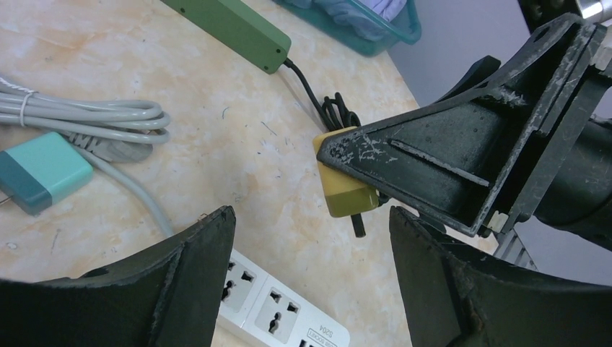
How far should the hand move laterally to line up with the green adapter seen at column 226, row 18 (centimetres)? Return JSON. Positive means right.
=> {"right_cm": -9.9}
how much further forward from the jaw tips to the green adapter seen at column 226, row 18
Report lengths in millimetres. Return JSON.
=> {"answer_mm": 286}
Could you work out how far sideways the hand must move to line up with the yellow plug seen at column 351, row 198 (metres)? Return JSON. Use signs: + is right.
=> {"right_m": 0.021}
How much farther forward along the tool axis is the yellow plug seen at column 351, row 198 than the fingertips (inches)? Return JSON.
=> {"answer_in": 0.5}
